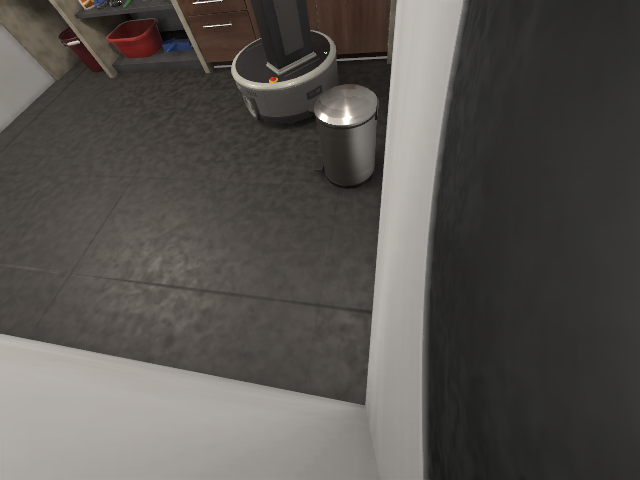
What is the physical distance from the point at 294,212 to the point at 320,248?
237mm

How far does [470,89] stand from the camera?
0.358m

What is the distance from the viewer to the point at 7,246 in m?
1.444

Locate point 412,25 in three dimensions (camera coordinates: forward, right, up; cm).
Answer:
(5.1, 1.7, 4.0)

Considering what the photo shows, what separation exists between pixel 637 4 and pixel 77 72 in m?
3.469

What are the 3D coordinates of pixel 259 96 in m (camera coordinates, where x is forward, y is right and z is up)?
(1.460, -0.321, 0.761)

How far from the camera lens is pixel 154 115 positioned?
1.881 m

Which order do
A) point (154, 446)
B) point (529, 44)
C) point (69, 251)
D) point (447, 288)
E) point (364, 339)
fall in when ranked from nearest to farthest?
1. point (154, 446)
2. point (529, 44)
3. point (447, 288)
4. point (364, 339)
5. point (69, 251)

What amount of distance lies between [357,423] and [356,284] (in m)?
0.948

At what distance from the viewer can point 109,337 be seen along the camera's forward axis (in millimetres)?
1107

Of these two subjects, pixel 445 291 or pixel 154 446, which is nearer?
pixel 154 446

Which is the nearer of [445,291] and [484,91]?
[484,91]

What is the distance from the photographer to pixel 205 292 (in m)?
1.149

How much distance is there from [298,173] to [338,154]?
0.329 m

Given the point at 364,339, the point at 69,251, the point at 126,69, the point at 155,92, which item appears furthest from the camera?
the point at 126,69

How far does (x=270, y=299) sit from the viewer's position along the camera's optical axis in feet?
3.588

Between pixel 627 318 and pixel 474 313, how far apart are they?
177mm

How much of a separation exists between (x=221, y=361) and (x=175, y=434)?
42.86 inches

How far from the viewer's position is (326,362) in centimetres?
94.9

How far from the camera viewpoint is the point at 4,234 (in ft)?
4.900

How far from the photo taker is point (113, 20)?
7.222ft

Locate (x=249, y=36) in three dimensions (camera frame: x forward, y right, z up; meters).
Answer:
(1.807, -0.462, 1.335)

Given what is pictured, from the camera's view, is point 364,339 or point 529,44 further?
point 364,339
